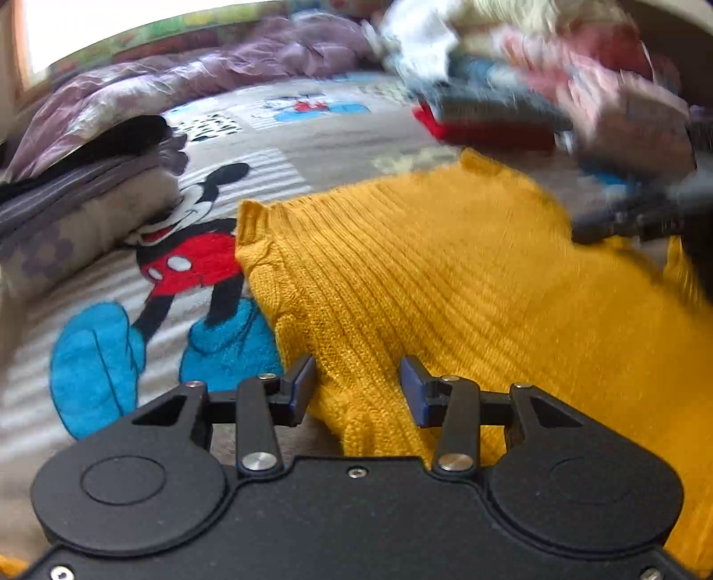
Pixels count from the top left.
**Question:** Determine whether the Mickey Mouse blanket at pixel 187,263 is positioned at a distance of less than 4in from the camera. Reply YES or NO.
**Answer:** NO

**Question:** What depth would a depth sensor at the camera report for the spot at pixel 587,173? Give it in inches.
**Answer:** Around 14.9in

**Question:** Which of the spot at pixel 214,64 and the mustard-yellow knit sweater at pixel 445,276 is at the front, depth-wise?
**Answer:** The mustard-yellow knit sweater at pixel 445,276

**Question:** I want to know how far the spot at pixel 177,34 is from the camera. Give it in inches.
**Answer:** Around 40.2in

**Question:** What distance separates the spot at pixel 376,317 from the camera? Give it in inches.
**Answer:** Around 6.8in

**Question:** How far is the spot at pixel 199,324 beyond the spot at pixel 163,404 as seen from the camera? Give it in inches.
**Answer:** Around 4.1in

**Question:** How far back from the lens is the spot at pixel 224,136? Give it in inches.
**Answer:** Around 19.7in

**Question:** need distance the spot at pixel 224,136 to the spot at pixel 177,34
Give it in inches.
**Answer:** Around 47.9in

